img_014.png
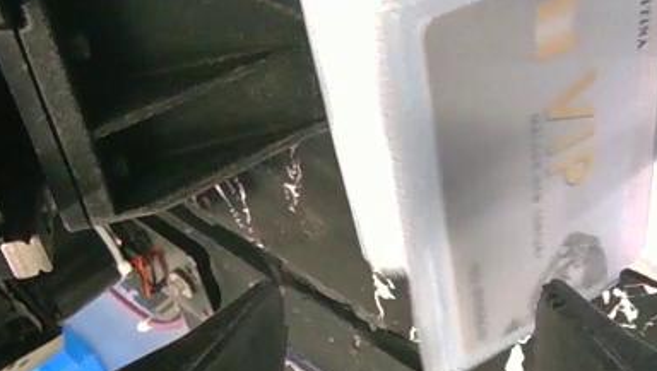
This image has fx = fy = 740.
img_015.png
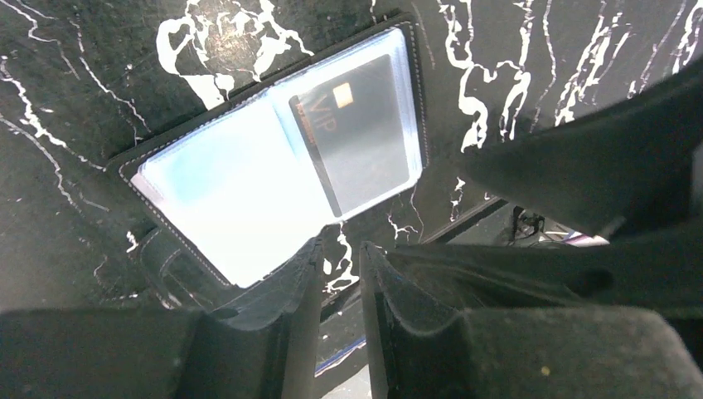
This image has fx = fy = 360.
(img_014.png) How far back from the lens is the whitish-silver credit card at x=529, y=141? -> Approx. 13.3 cm.
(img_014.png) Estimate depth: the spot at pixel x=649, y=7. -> Approx. 13.6 cm.
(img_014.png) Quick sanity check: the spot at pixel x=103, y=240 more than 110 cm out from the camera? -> No.
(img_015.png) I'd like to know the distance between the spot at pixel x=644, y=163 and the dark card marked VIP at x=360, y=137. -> Approx. 12.1 cm.
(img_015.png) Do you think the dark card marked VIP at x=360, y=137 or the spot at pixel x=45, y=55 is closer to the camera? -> The spot at pixel x=45, y=55.
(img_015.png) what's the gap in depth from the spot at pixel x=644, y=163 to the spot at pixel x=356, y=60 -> Approx. 3.5 cm.
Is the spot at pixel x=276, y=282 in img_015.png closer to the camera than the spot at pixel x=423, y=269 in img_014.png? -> Yes.
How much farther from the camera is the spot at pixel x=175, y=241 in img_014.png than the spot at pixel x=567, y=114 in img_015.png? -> 13.0 cm.
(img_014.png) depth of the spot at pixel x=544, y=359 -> Approx. 13.4 cm.
